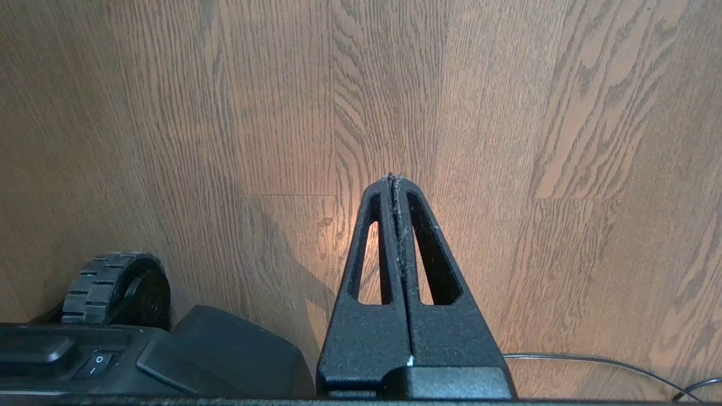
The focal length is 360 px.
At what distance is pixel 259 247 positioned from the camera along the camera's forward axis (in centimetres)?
51.4

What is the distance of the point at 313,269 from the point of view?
1.720 ft

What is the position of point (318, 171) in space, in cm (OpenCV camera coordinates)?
(-5.5, -4.5, 46.3)

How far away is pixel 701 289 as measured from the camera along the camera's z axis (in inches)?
20.51

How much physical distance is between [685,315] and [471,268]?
1.112 feet

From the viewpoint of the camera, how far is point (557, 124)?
427mm

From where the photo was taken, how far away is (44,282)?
55.4 centimetres

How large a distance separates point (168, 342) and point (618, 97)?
0.554 meters

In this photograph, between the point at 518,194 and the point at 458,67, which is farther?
the point at 518,194

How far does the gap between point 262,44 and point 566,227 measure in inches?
17.44

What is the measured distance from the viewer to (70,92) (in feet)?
1.423

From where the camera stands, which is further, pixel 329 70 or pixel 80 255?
pixel 80 255

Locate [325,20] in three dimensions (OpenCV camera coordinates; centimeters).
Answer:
(-4.0, -20.2, 39.3)

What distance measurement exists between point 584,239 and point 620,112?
16.8 centimetres

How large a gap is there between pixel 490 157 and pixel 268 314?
396 mm

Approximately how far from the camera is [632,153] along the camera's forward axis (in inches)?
17.31

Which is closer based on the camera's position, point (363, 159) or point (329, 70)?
point (329, 70)

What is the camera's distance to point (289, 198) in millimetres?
481

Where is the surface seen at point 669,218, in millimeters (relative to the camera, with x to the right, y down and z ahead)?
(406, 15, 475)

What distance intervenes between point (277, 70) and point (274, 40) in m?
0.032

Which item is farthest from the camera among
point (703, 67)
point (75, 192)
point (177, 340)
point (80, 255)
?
point (80, 255)

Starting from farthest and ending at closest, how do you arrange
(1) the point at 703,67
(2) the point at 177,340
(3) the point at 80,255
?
1. (3) the point at 80,255
2. (1) the point at 703,67
3. (2) the point at 177,340

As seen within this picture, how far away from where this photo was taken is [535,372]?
1.910 ft
